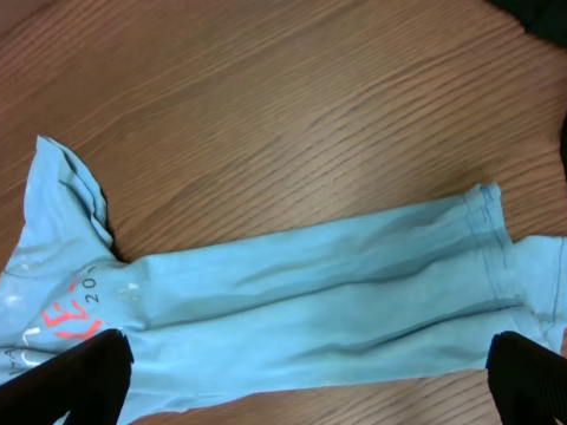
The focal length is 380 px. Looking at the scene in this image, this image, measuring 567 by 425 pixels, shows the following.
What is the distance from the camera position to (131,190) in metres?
0.439

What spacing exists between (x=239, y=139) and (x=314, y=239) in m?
0.132

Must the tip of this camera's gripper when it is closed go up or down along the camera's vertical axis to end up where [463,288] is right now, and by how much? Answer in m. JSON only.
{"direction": "down", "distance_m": 0.040}

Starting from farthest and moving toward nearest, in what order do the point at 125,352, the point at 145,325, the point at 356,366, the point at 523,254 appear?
1. the point at 145,325
2. the point at 356,366
3. the point at 523,254
4. the point at 125,352

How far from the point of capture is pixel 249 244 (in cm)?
41.1

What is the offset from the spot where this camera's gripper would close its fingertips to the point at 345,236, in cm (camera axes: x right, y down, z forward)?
(5.8, -1.0, 29.6)

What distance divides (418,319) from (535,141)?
8.18 inches

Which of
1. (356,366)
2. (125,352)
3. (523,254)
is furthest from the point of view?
(356,366)

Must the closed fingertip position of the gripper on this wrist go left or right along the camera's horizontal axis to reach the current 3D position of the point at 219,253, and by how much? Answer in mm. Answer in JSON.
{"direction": "left", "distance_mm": 74}

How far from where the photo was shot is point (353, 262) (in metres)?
0.390

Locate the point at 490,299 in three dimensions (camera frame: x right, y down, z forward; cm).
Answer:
(20.2, 8.4, 35.9)

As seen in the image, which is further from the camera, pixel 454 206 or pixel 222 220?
pixel 222 220

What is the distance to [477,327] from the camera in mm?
361

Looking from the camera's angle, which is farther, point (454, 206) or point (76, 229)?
point (76, 229)

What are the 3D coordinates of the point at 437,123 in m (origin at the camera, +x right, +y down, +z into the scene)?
(0.152, -0.088, 0.368)

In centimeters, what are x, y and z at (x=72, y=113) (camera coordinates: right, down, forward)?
(-23.9, -11.2, 44.9)

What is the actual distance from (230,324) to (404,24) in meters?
0.351

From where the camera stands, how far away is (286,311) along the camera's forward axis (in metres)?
0.396

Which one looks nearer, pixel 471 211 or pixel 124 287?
pixel 471 211

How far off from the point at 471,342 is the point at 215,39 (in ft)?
1.338

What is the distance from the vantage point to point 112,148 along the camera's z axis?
0.441 m

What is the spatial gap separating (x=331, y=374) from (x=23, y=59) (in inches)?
19.58

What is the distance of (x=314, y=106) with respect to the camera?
0.392 meters

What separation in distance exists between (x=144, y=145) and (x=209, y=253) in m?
0.140

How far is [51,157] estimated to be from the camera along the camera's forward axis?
448 mm

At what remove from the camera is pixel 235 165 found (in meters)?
0.412

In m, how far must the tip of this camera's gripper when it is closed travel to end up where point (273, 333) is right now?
0.319
